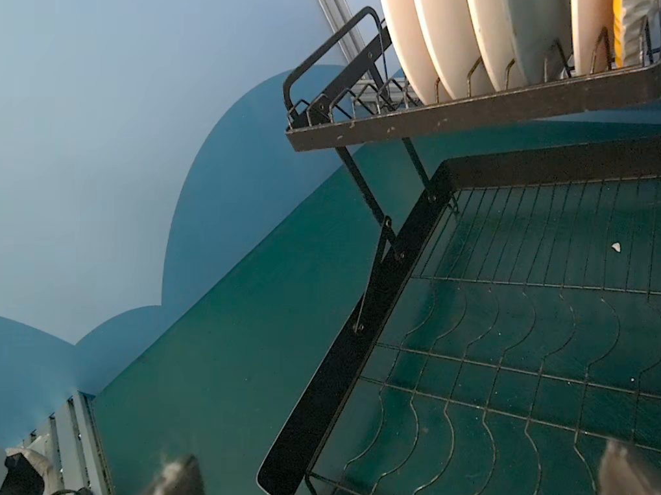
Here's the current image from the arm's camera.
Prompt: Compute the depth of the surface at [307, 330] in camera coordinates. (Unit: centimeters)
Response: Estimated at 58 centimeters.

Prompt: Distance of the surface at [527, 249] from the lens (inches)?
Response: Estimated at 19 inches.

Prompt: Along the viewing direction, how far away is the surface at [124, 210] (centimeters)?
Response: 75 centimeters.

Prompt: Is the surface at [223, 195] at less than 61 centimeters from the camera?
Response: No.

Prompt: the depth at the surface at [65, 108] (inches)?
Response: Maybe 27 inches.

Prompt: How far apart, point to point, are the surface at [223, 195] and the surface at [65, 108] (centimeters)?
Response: Straight line: 25 centimeters.

